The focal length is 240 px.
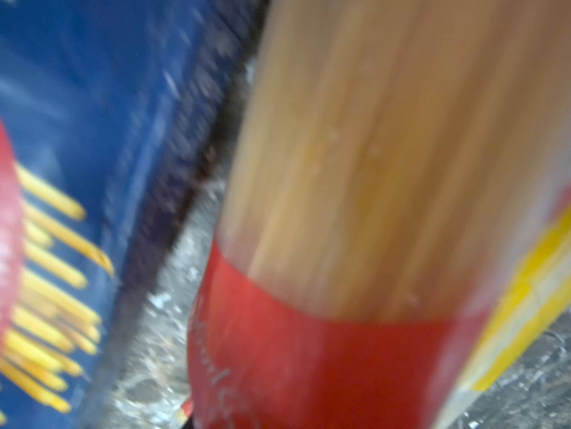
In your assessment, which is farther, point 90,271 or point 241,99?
point 241,99

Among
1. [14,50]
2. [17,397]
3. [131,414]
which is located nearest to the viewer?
[14,50]

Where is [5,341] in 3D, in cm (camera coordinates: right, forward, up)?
(-6.7, 5.5, -2.8)

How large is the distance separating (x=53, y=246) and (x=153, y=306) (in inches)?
2.10

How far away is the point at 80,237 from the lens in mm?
53

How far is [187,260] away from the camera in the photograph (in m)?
0.092

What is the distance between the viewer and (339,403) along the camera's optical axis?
5.0cm

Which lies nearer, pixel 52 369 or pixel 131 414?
pixel 52 369

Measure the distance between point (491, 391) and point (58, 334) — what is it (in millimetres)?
211

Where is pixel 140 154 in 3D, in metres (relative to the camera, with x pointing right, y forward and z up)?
(-0.031, 0.051, 0.012)

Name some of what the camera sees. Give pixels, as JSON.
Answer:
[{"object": "red-ended bag", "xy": [348, 353]}]

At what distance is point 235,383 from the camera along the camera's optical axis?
56mm

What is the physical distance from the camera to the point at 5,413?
6.2 cm

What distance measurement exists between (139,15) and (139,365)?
0.399 ft

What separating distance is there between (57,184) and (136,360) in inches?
3.51

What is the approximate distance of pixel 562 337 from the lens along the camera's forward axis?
135mm

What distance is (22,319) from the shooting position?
0.054 metres

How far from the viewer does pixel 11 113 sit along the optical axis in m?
0.043
